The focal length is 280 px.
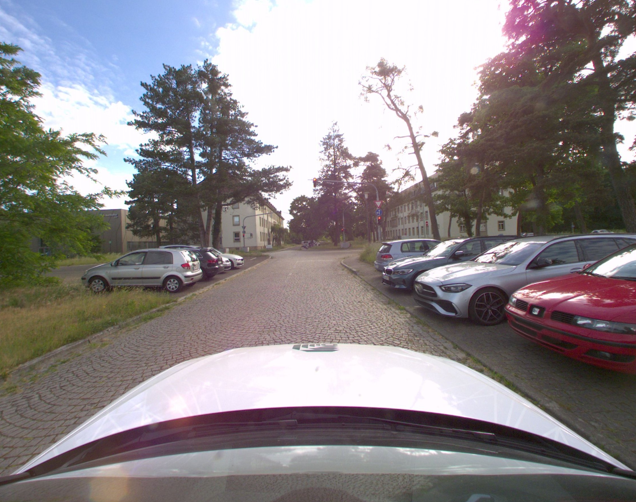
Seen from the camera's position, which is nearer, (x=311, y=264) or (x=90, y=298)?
(x=90, y=298)

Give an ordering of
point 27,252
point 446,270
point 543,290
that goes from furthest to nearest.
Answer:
point 27,252 > point 446,270 > point 543,290

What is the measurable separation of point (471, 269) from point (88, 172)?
43.3 ft

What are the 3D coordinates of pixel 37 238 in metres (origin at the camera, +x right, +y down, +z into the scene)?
(-10.61, -0.47, 10.12)

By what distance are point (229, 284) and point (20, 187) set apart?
25.6ft

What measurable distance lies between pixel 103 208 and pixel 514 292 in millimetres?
10729

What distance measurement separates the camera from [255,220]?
190ft

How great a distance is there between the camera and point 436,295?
521 cm

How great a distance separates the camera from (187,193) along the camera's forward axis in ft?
78.4

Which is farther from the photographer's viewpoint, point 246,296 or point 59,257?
point 59,257

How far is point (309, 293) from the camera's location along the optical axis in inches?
323

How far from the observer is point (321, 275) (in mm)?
12345

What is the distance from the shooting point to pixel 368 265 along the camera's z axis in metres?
15.2

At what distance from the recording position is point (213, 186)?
26597 mm

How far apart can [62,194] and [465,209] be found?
34.5 m

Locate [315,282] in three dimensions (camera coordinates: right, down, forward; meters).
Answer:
(-0.11, 1.15, 10.39)

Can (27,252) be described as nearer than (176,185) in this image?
Yes

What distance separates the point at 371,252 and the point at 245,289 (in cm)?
1101

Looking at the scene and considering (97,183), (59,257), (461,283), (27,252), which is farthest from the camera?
(97,183)

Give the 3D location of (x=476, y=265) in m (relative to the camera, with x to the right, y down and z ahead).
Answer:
(3.14, 0.29, 5.58)

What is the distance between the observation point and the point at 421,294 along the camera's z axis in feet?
19.0

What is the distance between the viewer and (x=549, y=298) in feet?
11.1

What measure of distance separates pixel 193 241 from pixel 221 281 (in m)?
44.6
